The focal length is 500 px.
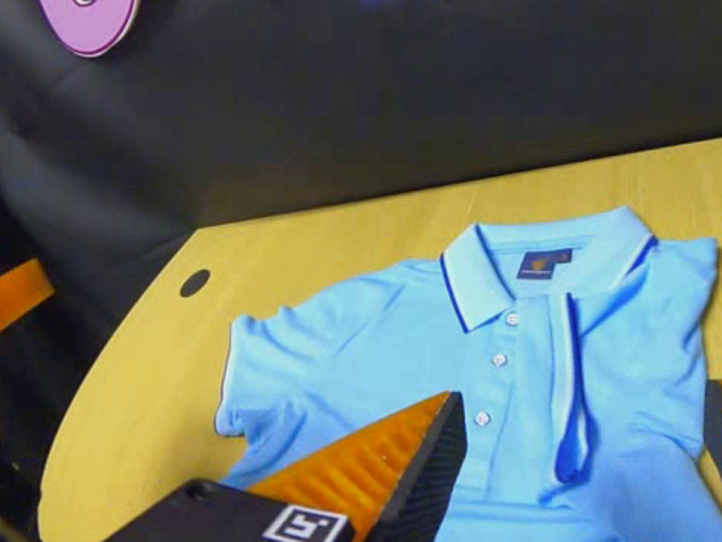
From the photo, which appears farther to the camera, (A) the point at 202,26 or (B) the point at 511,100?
(A) the point at 202,26

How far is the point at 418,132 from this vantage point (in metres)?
0.45

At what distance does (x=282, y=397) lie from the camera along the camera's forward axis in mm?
392

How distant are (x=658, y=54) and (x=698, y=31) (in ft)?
0.13

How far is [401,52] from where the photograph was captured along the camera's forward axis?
1.267 ft

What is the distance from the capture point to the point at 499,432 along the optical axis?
10.48 inches

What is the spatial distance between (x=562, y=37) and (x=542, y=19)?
2.4cm

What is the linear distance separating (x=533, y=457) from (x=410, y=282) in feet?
0.67

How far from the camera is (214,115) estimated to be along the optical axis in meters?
0.53

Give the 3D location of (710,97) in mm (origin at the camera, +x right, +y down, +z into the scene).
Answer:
(286, -165, 307)

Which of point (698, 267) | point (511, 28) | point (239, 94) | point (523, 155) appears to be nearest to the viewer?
point (698, 267)

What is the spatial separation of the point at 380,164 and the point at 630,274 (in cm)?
30.1

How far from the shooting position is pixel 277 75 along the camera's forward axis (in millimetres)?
455

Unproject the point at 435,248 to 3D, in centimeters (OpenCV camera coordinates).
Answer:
(6.6, -2.3, 43.3)

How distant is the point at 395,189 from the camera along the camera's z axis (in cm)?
52.6

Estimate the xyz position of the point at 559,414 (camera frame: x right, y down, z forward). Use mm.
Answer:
(99, 92, 242)

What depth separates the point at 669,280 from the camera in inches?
10.08

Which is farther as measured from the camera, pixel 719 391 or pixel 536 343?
pixel 536 343

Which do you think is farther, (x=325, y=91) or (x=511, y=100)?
(x=325, y=91)

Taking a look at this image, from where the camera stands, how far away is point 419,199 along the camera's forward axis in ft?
1.66

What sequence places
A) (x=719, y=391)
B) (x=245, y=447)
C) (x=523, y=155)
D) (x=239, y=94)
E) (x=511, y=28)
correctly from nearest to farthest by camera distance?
(x=719, y=391)
(x=511, y=28)
(x=245, y=447)
(x=523, y=155)
(x=239, y=94)

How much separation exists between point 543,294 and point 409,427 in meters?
0.21

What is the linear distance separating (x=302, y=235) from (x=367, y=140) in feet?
0.51
